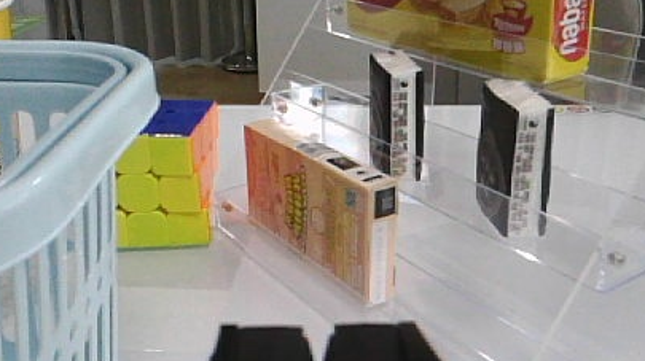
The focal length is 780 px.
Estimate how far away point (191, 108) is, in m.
0.605
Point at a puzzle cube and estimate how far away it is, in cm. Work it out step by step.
Location: (169, 166)
Edge pixels: (167, 100), (167, 245)
Apparent size = 245 - 100 = 145 px
Physical size ≈ 11.2 cm
Distance = focal length · physical size / apparent size = 780 · 11.2 / 145 = 60.2 cm
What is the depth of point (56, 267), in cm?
29.1
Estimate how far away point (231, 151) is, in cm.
76.4
